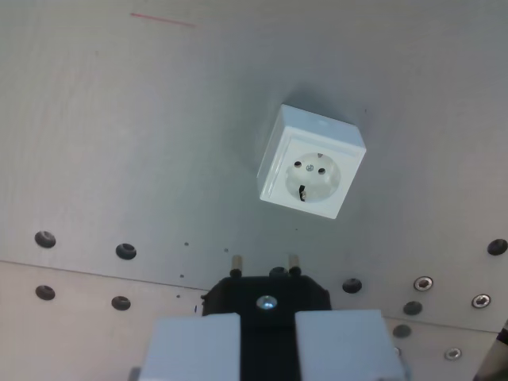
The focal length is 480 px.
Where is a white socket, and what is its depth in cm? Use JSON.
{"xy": [314, 152], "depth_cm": 33.3}
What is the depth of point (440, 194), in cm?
40.7
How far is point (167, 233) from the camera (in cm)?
42.3
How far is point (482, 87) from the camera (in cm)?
36.4
